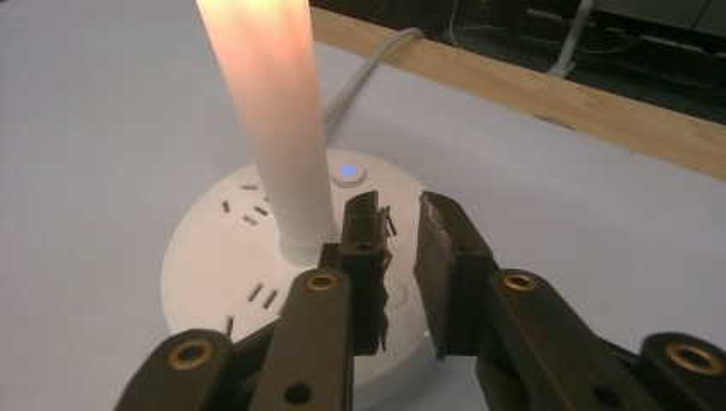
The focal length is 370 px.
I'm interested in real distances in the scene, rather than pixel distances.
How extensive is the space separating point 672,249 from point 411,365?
152 millimetres

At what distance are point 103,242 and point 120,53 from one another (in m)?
0.217

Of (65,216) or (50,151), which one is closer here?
(65,216)

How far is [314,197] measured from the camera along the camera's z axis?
0.119 m

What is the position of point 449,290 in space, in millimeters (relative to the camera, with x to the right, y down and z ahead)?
(18, 17, 76)

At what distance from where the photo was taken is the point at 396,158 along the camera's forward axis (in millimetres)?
225

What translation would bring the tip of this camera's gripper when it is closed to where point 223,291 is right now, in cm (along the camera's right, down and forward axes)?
(-5.9, 2.5, 2.2)

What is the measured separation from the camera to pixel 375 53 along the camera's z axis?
0.306 m

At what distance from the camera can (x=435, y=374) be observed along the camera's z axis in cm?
14.2

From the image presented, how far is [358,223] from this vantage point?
0.294 ft

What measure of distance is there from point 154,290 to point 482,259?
0.153 meters

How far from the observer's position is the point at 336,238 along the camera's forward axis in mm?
131

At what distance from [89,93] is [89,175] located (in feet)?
0.330

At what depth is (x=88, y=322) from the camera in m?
0.158

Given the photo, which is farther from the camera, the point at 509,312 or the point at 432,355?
the point at 432,355

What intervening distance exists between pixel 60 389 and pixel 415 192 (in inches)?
6.26

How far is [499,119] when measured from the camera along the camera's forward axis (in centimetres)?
25.2

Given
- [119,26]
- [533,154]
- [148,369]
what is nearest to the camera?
[148,369]

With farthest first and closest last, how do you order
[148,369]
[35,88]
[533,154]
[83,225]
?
[35,88], [533,154], [83,225], [148,369]

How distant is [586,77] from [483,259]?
2.016m

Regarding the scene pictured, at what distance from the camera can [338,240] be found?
132 millimetres

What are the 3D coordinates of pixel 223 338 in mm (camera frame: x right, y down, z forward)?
(-23, 22, 60)

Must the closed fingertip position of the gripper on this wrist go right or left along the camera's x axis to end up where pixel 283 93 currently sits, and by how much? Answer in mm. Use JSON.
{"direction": "left", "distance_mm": 28}

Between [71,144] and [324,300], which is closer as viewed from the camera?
[324,300]

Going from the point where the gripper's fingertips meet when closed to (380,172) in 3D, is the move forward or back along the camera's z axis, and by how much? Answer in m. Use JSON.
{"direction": "forward", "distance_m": 0.061}

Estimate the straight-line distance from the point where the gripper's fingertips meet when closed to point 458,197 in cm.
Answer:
10.2

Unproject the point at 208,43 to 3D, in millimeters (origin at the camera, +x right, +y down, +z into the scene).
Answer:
(-137, -144, 329)
